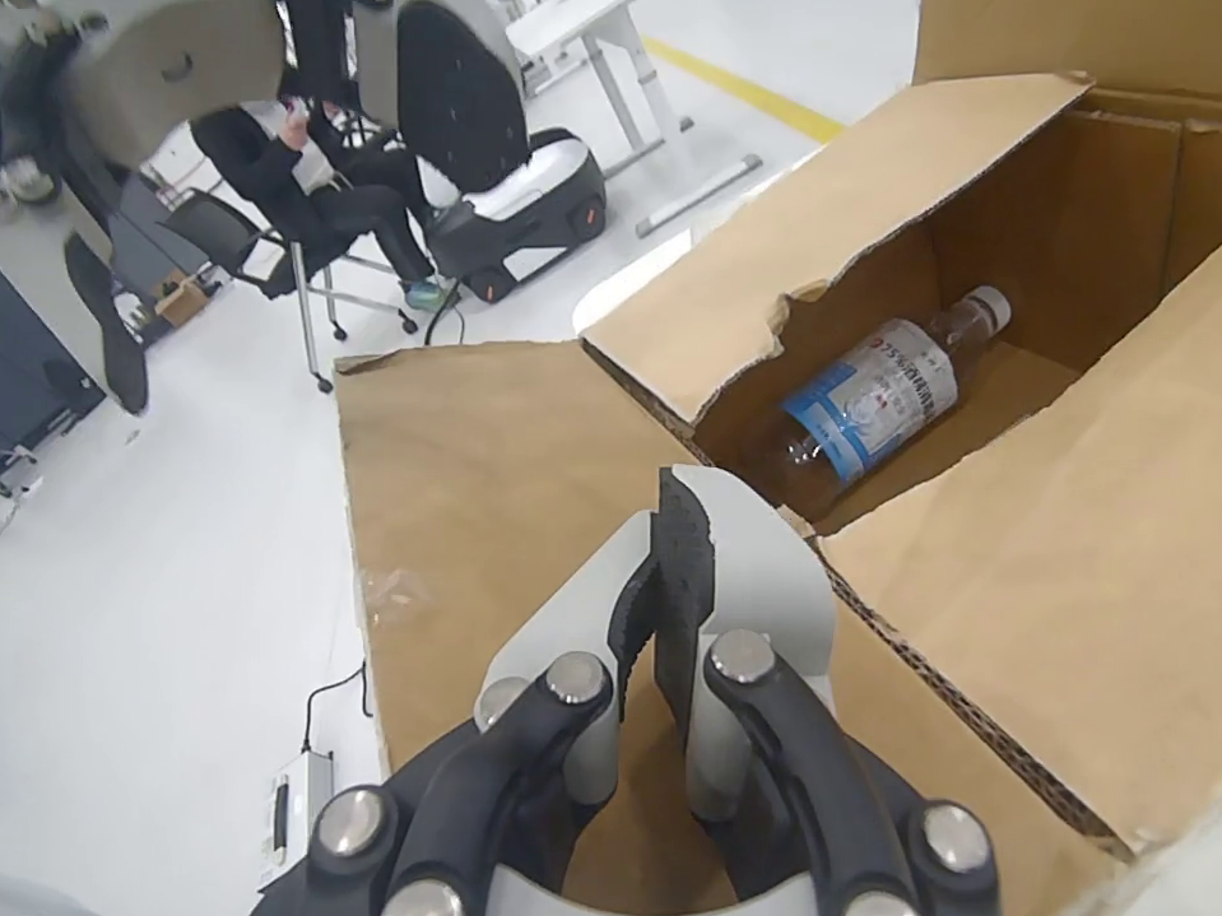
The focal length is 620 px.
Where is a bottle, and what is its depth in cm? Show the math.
Location: (907, 372)
Opposite edges: (848, 352), (915, 434)
Span in the image = sqrt((915 - 848)^2 + (434 - 352)^2) = 106 px
True span: about 6.4 cm
Depth = focal length * true span / span in the image = 620 * 6.4 / 106 = 37.4 cm
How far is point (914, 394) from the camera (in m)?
0.350
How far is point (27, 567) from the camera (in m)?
2.811
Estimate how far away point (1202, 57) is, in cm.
20.6
